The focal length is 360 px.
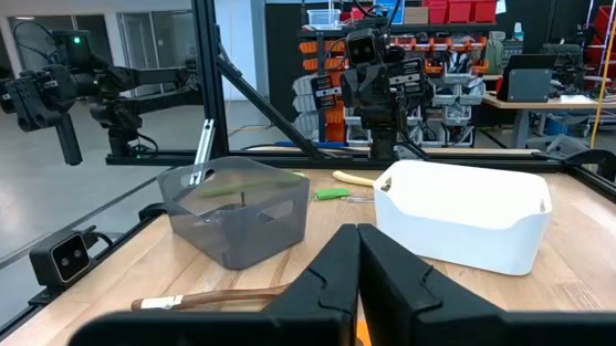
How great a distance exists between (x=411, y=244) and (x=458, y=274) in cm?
6.1

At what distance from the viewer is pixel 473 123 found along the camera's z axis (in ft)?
7.115

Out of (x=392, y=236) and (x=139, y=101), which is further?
(x=139, y=101)

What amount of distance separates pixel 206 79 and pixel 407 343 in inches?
29.77

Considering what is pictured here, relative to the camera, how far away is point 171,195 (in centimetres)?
51.7

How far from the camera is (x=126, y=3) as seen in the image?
180.10 inches

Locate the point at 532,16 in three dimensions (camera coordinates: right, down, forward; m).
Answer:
(2.312, -1.617, 3.578)

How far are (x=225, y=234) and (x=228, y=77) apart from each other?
17.17 inches

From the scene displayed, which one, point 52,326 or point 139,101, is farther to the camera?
point 139,101

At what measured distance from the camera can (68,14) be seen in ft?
15.047

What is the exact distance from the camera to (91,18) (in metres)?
4.604

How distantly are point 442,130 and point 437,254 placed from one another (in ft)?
6.356

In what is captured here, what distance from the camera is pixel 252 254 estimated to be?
16.57 inches

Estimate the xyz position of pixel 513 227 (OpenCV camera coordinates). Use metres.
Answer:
(0.213, 0.056, 0.359)

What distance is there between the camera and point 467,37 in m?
2.015

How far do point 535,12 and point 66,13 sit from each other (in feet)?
17.986

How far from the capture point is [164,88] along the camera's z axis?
866mm

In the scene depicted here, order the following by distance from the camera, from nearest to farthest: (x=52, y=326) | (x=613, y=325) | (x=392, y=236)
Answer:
(x=613, y=325) → (x=52, y=326) → (x=392, y=236)

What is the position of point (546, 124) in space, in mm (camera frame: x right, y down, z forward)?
(2381, -484, 3454)

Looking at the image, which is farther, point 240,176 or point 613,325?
point 240,176

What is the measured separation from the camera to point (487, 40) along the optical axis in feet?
6.897

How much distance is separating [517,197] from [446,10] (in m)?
1.874

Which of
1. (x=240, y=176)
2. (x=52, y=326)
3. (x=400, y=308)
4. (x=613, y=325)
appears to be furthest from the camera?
(x=240, y=176)
